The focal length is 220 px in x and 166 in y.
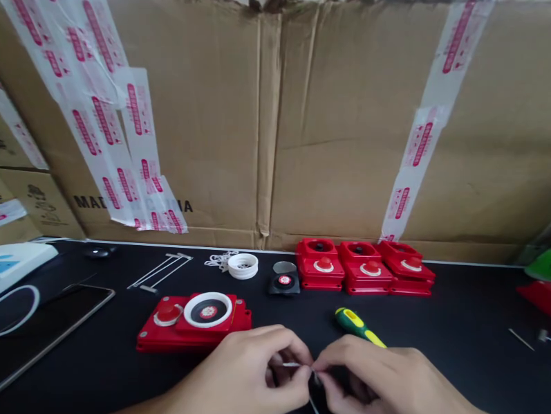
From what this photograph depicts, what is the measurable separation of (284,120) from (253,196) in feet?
0.558

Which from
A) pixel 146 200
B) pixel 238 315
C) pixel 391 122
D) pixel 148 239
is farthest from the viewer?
pixel 148 239

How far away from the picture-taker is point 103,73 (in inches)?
11.84

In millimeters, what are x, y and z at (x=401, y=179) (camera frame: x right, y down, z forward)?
(220, -61, 385)

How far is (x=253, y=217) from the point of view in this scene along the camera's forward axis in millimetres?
430

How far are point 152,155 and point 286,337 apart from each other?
1.274ft

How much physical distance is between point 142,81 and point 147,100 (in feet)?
0.092

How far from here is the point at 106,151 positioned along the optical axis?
36.1cm

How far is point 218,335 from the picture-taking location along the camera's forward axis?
0.721ft

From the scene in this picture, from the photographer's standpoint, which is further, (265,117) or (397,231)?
(397,231)

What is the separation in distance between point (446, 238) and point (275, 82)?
0.500 metres

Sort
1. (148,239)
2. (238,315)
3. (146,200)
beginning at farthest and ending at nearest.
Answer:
1. (148,239)
2. (146,200)
3. (238,315)

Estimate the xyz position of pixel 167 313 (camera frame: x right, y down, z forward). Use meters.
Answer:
(-0.129, 0.168, 0.244)

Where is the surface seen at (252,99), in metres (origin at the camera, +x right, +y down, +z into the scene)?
(-0.032, -0.199, 0.320)

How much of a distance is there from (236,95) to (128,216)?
0.353 m

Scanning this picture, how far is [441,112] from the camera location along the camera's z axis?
0.326m

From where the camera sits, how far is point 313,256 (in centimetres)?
37.9

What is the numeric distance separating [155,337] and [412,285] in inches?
15.22

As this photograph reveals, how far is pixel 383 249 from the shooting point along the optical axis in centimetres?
40.5

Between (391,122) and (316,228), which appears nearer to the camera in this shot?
(391,122)

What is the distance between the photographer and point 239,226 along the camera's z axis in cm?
44.2

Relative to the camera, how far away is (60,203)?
0.406 metres
